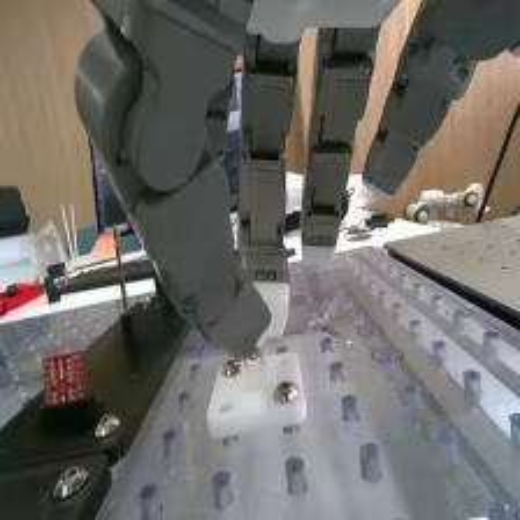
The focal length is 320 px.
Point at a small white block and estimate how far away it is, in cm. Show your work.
Location: (244, 402)
Edges: (211, 403), (302, 386)
Size in pixels = sqrt((302 - 211)^2 + (403 - 386)^2) = 93 px
True size: about 3.9 cm
Depth = focal length * true size / size in pixels = 320 * 3.9 / 93 = 13.4 cm
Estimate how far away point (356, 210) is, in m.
1.076
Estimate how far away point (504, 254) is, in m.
0.251
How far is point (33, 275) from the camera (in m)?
1.211
